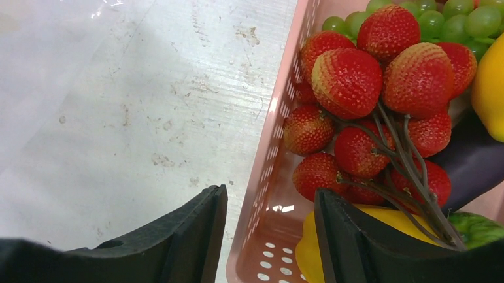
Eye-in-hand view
Toward the yellow lemon located at [391, 217], does the basket located at [266, 280] need to move up or down in the image?
up
Can you confirm whether the yellow lemon located at [391, 217] is to the right of the gripper? Reply YES or NO.
YES
From the camera's view, does the basket located at [266, 280] sit to the right or to the left of the yellow lemon located at [391, 217]?
left
